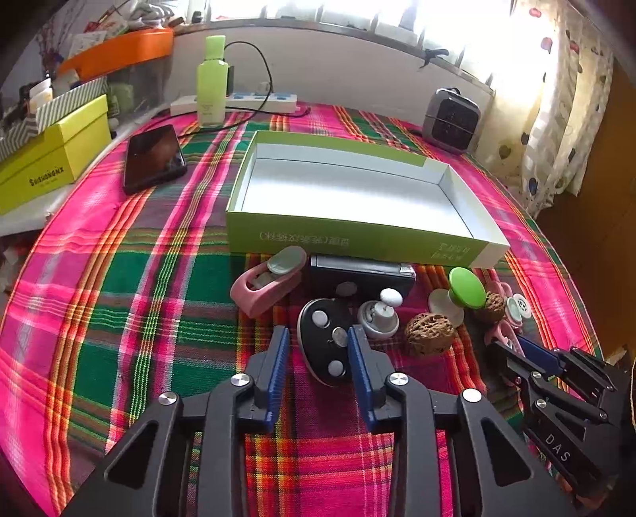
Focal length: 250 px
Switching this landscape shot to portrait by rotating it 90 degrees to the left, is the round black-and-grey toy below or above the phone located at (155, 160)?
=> Above
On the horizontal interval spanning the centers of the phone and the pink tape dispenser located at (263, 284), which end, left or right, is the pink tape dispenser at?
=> Right
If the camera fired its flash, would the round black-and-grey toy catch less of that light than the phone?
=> No
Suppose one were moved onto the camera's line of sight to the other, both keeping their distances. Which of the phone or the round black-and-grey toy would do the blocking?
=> The round black-and-grey toy
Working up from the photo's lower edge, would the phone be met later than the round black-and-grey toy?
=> Yes
